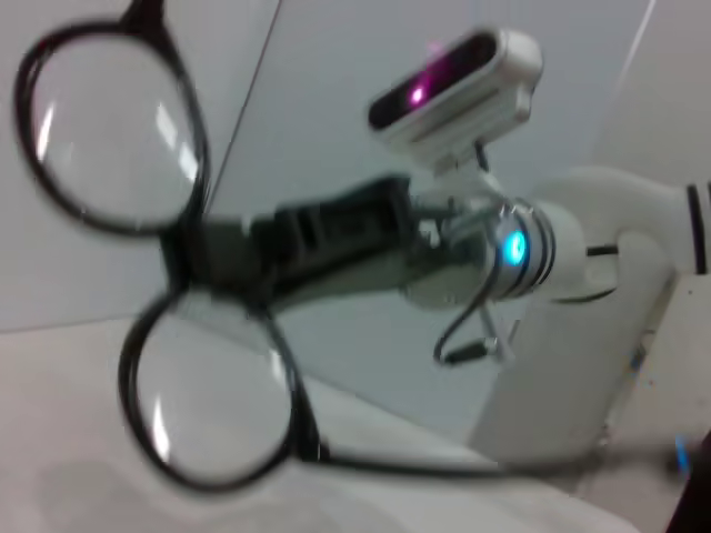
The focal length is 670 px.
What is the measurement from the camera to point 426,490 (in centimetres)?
58.9

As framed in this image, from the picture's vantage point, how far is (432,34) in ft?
2.38

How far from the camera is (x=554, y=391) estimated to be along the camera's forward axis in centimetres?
164.8

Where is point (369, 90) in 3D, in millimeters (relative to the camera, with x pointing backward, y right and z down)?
(-749, 23, -198)

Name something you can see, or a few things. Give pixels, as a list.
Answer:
- glasses (106, 133)

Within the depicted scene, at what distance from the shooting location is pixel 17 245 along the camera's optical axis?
53.5 centimetres

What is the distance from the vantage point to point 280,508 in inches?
18.05

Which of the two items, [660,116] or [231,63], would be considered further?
[660,116]

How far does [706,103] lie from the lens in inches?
65.44

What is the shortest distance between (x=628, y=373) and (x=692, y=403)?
0.536 feet

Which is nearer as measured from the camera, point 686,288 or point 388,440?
point 388,440

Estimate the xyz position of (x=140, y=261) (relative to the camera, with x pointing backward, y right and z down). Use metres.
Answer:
(-0.716, -0.219, -0.008)

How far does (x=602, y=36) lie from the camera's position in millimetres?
680

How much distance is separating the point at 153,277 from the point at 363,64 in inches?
13.03

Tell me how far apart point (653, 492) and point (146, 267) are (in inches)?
60.40

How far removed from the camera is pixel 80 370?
0.55 metres

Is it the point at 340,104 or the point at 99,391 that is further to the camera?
the point at 340,104

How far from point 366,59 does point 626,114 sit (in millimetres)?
1108
